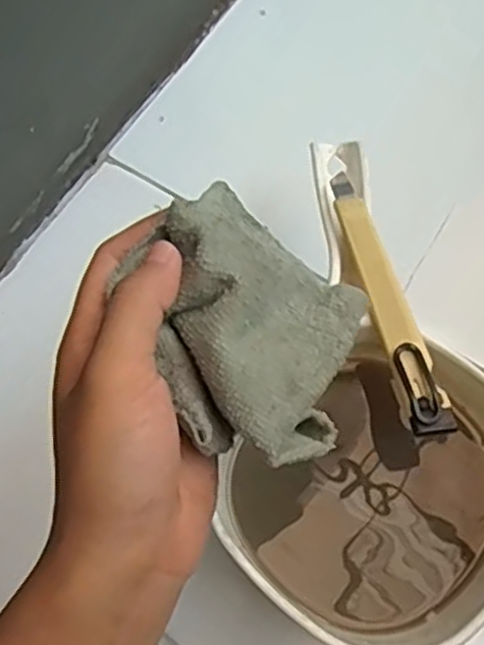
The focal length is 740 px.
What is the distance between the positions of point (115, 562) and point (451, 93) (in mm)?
496

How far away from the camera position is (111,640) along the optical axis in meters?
0.23

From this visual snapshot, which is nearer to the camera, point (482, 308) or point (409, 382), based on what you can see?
point (409, 382)

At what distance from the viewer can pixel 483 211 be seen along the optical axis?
1.799 ft

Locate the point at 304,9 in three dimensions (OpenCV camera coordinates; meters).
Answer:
(0.050, -0.252, 0.594)

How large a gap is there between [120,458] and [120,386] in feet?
0.07

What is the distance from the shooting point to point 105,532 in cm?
22.0

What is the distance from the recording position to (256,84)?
0.58 meters

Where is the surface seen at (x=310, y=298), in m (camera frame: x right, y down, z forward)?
(0.024, -0.009, 0.262)

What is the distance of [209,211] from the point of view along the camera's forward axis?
0.844 ft

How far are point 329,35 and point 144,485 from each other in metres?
0.47

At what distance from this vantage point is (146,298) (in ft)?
0.78

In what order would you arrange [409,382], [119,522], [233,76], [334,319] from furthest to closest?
[233,76], [409,382], [334,319], [119,522]

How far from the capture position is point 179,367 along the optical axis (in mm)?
256

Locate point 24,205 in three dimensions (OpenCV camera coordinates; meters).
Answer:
(-0.147, -0.079, 0.496)

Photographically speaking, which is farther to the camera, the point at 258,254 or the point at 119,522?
the point at 258,254

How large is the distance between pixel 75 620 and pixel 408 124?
47.5 cm

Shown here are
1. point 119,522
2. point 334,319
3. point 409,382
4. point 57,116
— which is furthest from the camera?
point 57,116

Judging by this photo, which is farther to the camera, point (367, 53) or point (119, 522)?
point (367, 53)

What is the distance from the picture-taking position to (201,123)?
0.57 metres

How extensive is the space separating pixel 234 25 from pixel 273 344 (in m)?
0.42

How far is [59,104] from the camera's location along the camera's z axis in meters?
0.48

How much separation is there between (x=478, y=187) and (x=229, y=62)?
0.22m
